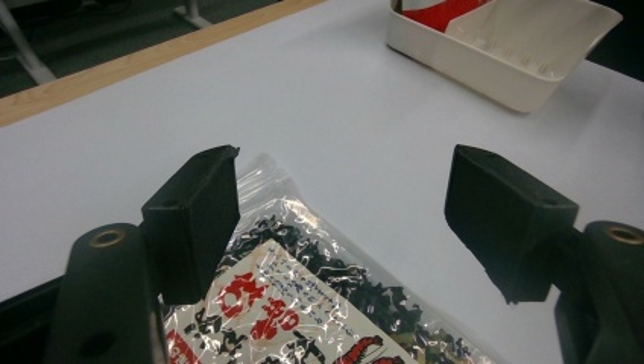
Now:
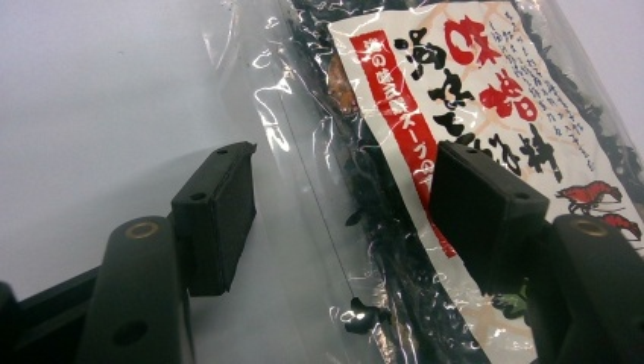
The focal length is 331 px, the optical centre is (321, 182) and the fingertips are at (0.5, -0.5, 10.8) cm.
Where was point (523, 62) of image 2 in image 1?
[288, 278]
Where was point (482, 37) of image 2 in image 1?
[251, 282]
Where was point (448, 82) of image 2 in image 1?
[226, 337]
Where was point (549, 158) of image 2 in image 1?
[311, 349]
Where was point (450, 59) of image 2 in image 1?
[225, 319]
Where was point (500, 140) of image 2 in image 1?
[270, 359]
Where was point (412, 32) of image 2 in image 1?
[196, 315]
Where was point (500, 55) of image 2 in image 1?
[267, 286]
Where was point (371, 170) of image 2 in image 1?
out of view
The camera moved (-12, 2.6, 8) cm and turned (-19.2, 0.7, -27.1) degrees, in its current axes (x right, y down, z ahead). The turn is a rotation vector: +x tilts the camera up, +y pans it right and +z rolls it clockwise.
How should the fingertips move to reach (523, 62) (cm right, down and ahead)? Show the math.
Match in image 1: (288, 278)
Lens distortion: small
Corrected for the turn = (288, 278) rotated by (19.2, -0.7, 27.1) degrees = (272, 143)
Shift in x = 272 - 523 = -251 px
Pixels from centre = 272 - 321 = -49 px
Depth = (focal length * move right - pixels from centre * move ahead) / shift = (331 * (-12) - (-49) * 8) / (-251) = (-3972 - (-392)) / (-251) = -3580 / (-251) = 14.3 cm
Right of the camera = (x - centre x) * depth / focal length = (523 - 321) * 14.3 / 331 = 8.7 cm
Down from the camera = (y - centre y) * depth / focal length = (62 - 182) * 14.3 / 331 = -5.2 cm
Offset = (right, down, depth) - fingertips = (8.7, -5.2, 14.3) - (0.5, -0.5, 10.8) = (8.2, -4.7, 3.5) cm
Would closing now pinch that exact spot? no
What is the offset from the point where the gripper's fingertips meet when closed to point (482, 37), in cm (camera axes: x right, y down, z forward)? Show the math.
Match in image 1: (251, 282)
Lens distortion: small
Corrected for the turn = (251, 282) rotated by (19.2, -0.7, 27.1) degrees = (237, 130)
Shift in x = 237 - 482 = -245 px
Pixels from centre = 237 - 321 = -84 px
Depth = (focal length * move right - pixels from centre * move ahead) / shift = (331 * (-12) - (-84) * 8) / (-245) = (-3972 - (-672)) / (-245) = -3300 / (-245) = 13.5 cm
Right of the camera = (x - centre x) * depth / focal length = (482 - 321) * 13.5 / 331 = 6.6 cm
Down from the camera = (y - centre y) * depth / focal length = (37 - 182) * 13.5 / 331 = -5.9 cm
Offset = (right, down, depth) - fingertips = (6.6, -5.9, 13.5) - (0.5, -0.5, 10.8) = (6.1, -5.4, 2.7) cm
Would closing now pinch that exact spot? no
